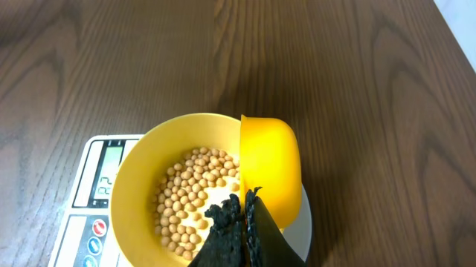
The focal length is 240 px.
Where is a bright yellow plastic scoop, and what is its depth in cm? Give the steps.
Position in the image: (270, 163)
Endpoints: (240, 172), (300, 172)
Span in pixels = 300 − 240 = 60 px
Actual span ≈ 3.1 cm
Depth = focal length × actual span ÷ span in pixels = 240 × 3.1 ÷ 60 = 12.4 cm
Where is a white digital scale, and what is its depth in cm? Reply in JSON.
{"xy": [85, 248], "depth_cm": 20.3}
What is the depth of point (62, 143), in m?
0.262
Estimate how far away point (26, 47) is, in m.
0.321
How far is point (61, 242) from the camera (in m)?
0.207
